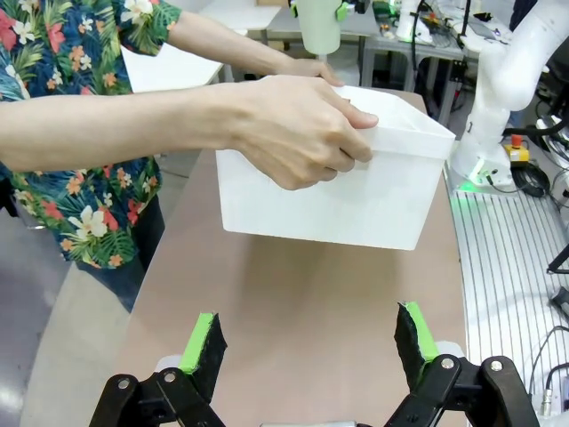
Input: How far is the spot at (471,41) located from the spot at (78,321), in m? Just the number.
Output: 2.88
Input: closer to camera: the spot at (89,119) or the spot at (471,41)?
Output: spot at (89,119)
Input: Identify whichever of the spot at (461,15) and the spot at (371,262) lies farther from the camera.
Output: spot at (461,15)
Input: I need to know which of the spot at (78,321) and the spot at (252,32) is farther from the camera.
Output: spot at (252,32)
